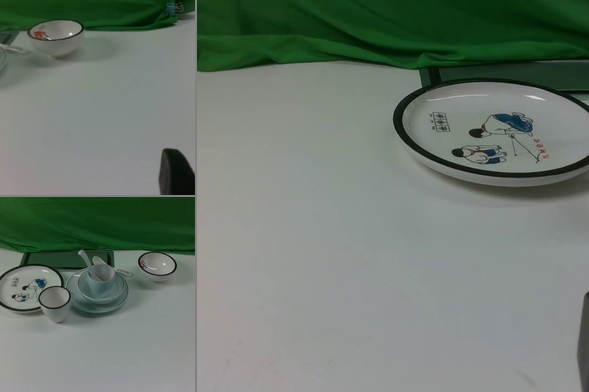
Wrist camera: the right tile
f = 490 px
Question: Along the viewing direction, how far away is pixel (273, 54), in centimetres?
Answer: That's 58.0 centimetres.

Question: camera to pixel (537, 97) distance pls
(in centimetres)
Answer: About 48.0 centimetres.

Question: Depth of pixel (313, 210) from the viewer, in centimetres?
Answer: 36.3 centimetres.

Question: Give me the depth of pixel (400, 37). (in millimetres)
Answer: I'd say 593 millimetres.

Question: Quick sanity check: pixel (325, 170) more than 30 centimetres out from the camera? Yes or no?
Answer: yes

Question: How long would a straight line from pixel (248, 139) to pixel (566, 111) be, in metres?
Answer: About 0.291 metres.

